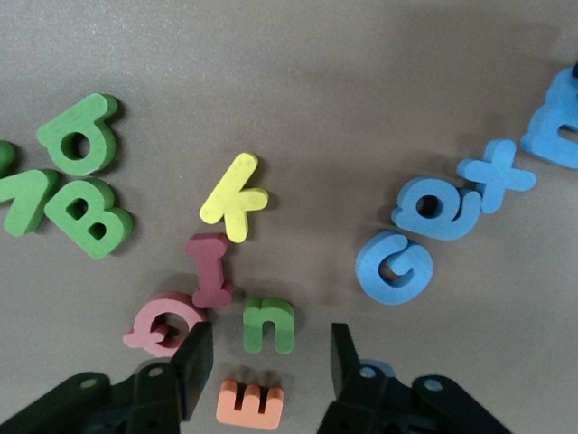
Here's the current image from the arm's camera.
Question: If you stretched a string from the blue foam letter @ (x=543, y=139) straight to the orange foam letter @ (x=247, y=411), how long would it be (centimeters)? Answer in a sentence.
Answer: A straight line from the blue foam letter @ (x=543, y=139) to the orange foam letter @ (x=247, y=411) would be 17.8 cm long.

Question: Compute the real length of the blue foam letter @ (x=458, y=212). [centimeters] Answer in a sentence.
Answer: Lengthwise, the blue foam letter @ (x=458, y=212) comes in at around 3.4 cm.

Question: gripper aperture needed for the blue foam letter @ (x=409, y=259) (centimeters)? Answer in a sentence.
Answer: Width-wise, the blue foam letter @ (x=409, y=259) comes in at 3.3 cm.

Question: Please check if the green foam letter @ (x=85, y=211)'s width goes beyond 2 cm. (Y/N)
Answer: Y

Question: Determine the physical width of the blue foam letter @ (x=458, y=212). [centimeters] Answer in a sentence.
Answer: Width-wise, the blue foam letter @ (x=458, y=212) comes in at 2.3 cm.

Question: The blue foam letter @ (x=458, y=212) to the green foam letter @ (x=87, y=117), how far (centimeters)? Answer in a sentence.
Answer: The blue foam letter @ (x=458, y=212) and the green foam letter @ (x=87, y=117) sit about 15.3 cm from each other.

